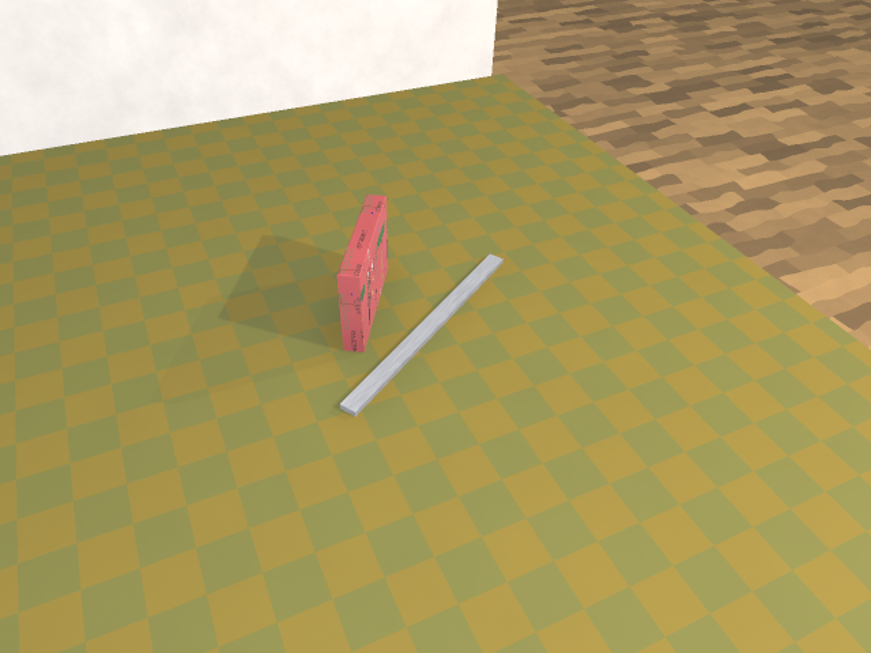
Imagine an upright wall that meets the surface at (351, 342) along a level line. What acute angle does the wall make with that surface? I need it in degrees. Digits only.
0
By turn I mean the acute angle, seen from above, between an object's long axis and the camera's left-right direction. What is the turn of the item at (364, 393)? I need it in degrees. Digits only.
58
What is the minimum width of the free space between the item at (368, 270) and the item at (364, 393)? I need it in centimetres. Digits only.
2.1
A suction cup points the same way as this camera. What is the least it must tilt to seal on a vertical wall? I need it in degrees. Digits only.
42
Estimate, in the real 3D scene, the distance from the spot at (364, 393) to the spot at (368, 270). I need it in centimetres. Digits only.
9.7
